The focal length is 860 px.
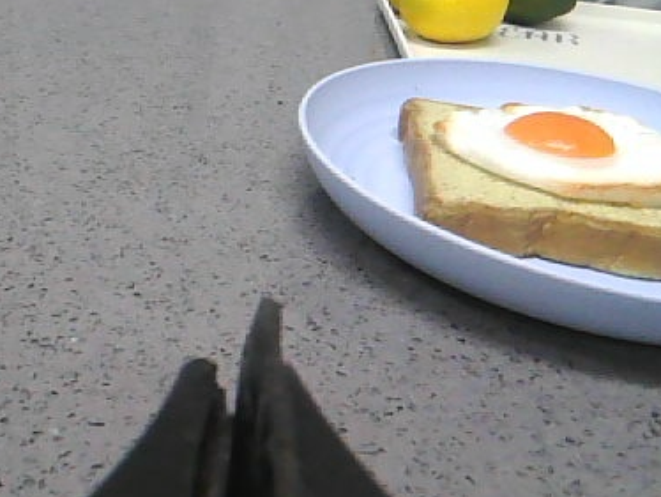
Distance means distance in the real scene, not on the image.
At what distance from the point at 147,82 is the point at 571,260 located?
23.4 centimetres

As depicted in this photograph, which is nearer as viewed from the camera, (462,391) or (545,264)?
(462,391)

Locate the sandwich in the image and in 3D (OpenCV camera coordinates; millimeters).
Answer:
(591,188), at (90, -21, 313)

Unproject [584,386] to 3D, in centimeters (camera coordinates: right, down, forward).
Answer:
(7.3, 4.0, 26.1)

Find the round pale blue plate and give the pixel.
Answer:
[387,188]

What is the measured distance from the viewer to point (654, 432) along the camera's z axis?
0.25m

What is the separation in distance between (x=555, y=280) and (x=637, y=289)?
0.07 metres

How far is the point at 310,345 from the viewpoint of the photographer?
0.26 m

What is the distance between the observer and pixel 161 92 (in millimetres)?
428

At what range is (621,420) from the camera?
0.25m

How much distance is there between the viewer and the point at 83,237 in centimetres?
28.9

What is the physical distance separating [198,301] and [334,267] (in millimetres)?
54

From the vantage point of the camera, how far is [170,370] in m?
0.23

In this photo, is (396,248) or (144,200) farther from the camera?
(144,200)

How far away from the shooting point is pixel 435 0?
1.810ft

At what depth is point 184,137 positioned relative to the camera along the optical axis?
15.03 inches

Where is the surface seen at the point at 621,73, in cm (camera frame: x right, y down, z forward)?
(18.6, -11.3, 58.0)

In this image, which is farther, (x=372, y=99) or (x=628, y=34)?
(x=628, y=34)

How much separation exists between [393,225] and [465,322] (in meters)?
0.04
